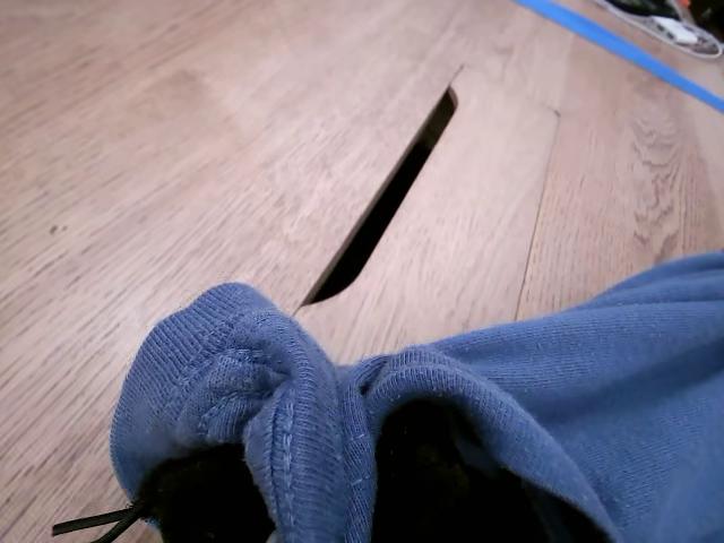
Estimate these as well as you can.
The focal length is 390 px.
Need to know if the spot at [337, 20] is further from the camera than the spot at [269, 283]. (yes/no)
Yes
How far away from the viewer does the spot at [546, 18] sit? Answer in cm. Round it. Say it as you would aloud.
Forty-two centimetres
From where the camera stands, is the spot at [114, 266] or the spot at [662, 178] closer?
The spot at [114, 266]
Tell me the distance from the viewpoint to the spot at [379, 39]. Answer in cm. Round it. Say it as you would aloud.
Twenty-nine centimetres
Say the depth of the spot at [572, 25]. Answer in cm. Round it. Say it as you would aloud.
Forty-three centimetres
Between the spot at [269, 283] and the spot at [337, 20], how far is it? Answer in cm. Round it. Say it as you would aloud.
Twenty-three centimetres
